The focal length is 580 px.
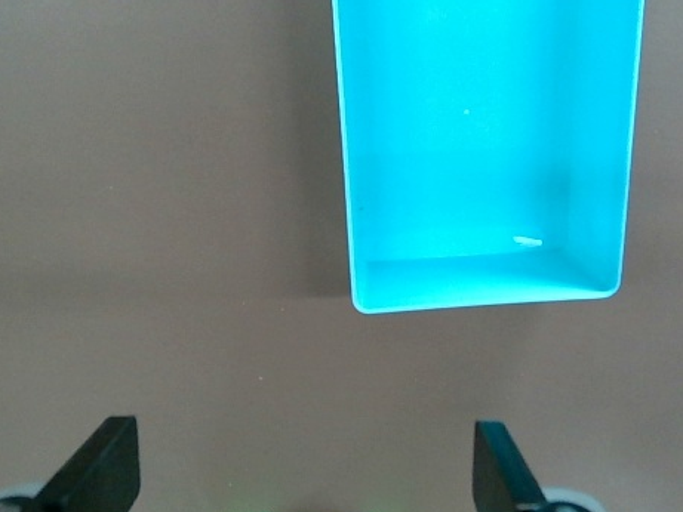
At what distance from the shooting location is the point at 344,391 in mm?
668

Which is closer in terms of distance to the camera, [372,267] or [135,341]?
[372,267]

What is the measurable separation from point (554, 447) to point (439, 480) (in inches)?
5.68

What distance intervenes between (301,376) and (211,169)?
0.26m

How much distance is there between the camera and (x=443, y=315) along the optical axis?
63.4 cm

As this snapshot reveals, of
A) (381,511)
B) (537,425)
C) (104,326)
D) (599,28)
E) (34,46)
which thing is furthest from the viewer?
(381,511)

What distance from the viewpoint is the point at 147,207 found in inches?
23.27

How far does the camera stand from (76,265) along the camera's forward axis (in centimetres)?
61.3

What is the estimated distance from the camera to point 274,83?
54.7 cm

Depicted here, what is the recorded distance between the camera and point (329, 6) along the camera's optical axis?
0.52m

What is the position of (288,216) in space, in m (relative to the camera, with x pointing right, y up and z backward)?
(-0.055, 0.041, -0.594)

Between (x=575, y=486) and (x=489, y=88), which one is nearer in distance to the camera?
(x=489, y=88)

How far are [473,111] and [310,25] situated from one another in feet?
0.58

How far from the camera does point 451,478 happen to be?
0.71 m

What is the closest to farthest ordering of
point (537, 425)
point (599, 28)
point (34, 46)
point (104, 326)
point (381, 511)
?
point (599, 28), point (34, 46), point (104, 326), point (537, 425), point (381, 511)

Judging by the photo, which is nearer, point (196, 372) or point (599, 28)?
point (599, 28)

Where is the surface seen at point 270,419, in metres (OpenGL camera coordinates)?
(-0.083, -0.190, -0.681)

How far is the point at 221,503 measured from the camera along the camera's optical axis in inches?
28.49

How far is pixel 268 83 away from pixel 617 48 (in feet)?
1.02

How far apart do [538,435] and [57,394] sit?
0.56 metres

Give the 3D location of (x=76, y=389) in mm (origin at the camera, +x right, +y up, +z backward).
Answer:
(-304, -153, -666)

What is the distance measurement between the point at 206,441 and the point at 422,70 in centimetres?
48.8

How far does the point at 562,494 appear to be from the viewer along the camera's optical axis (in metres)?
0.72
